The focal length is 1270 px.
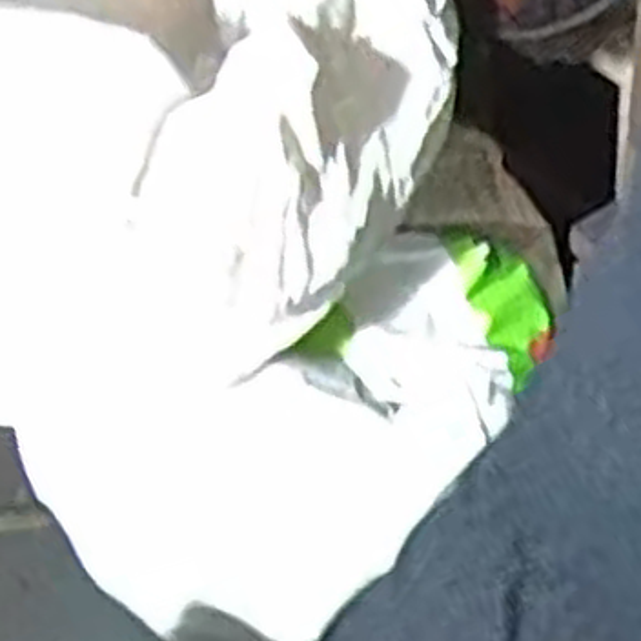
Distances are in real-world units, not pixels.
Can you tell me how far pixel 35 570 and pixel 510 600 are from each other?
711 millimetres

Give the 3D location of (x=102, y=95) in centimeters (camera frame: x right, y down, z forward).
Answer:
(-10.8, -11.3, 65.1)

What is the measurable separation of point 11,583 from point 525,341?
0.476 m

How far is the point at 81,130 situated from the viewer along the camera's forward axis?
65.6cm

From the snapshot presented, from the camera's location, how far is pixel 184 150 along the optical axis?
2.272 ft

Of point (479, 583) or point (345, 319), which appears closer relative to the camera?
point (479, 583)

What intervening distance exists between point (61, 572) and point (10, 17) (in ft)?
1.841

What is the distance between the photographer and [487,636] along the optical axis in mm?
408

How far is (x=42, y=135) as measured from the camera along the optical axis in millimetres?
645

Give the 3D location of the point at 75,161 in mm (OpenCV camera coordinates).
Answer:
(-126, -82, 670)

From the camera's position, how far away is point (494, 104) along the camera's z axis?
1004 millimetres

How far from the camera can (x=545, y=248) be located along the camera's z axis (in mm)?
937

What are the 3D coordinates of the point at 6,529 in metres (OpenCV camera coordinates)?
(-0.249, 0.166, 1.028)

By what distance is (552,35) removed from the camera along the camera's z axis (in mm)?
772

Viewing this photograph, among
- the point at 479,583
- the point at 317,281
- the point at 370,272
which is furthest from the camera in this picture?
the point at 370,272

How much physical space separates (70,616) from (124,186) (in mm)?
486

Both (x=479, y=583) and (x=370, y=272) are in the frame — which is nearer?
(x=479, y=583)

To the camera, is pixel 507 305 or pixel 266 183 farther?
pixel 507 305

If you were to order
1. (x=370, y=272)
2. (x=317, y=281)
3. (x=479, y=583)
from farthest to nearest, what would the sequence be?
(x=370, y=272) > (x=317, y=281) > (x=479, y=583)

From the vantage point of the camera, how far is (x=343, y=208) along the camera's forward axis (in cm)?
67.7

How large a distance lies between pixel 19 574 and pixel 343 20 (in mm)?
562

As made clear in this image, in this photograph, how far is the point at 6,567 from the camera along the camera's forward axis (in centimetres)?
103.1

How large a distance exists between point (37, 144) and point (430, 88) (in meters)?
0.222
